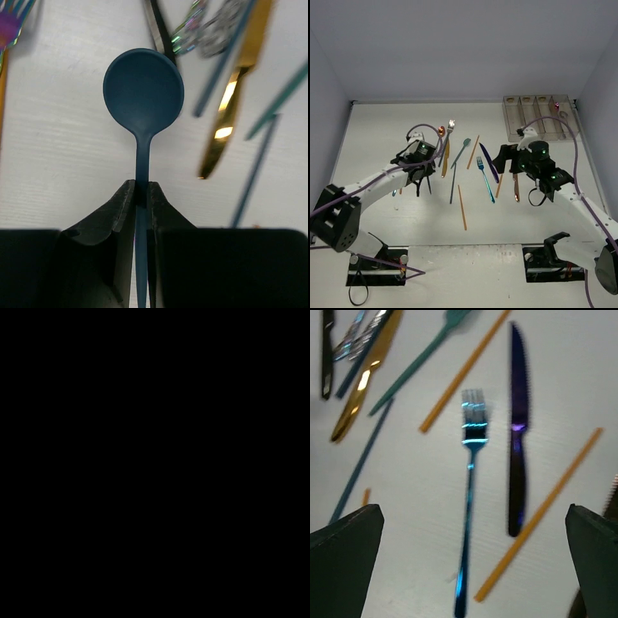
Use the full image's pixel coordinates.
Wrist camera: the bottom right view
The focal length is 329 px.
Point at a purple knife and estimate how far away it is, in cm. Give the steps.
Pixel: (517, 460)
Edge pixels: (517, 535), (520, 333)
Size in pixels = √((520 - 517)² + (535 - 333)²) = 202 px
Real size ≈ 19.7 cm
Distance from the camera = focal length · real size / size in pixels = 329 · 19.7 / 202 = 32.1 cm
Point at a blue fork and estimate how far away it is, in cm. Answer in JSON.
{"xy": [467, 492], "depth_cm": 31.4}
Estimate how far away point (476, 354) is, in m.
0.337
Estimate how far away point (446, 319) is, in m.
0.348
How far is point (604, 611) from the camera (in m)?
0.103
